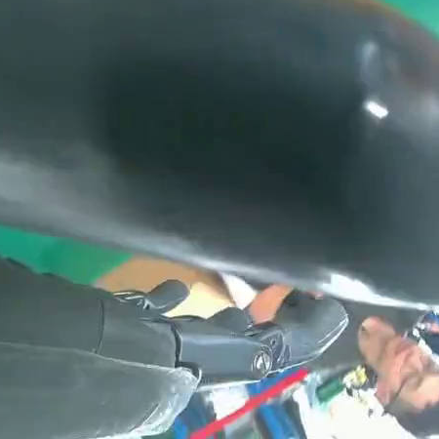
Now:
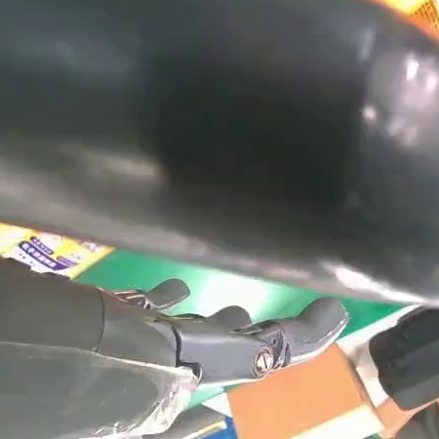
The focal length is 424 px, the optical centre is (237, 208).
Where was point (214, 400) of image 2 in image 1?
hidden
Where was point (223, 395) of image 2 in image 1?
hidden
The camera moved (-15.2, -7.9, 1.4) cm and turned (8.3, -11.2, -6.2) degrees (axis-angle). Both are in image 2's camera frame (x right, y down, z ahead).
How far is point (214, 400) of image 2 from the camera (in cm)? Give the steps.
In image 1: hidden, so can't triangulate
Depth ≈ 74.4 cm
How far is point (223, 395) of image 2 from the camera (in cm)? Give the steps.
In image 1: hidden, so can't triangulate
Depth ≈ 73.7 cm
